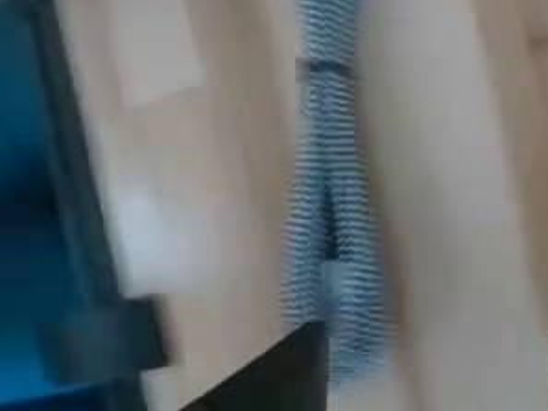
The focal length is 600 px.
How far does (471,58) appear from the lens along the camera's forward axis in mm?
159

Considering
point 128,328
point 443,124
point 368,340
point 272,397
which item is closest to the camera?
point 272,397

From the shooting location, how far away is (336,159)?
18.2cm

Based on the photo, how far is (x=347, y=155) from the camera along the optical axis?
18.1cm

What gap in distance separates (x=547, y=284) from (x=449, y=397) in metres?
0.047

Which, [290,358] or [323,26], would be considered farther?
[323,26]

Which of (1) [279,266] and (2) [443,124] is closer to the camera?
(2) [443,124]

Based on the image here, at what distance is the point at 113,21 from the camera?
0.241 meters

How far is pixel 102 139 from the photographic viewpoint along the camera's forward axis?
253 millimetres

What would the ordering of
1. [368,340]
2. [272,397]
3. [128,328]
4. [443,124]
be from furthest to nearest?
[128,328]
[368,340]
[443,124]
[272,397]

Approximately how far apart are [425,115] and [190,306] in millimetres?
118

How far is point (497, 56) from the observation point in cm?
15.4

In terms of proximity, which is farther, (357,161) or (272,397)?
(357,161)

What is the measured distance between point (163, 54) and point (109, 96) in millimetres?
33

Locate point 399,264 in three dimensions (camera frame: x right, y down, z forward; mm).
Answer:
(38, 18, 178)

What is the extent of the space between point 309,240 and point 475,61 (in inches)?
2.89

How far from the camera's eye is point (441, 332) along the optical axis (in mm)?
171

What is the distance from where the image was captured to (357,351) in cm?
18.8

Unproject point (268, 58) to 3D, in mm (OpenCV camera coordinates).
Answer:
(-1, -48, 200)

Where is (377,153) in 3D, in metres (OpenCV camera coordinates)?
(0.032, -0.016, 0.179)

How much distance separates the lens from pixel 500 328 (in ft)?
0.524

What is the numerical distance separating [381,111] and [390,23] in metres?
0.025

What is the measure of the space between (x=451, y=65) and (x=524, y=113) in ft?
0.082
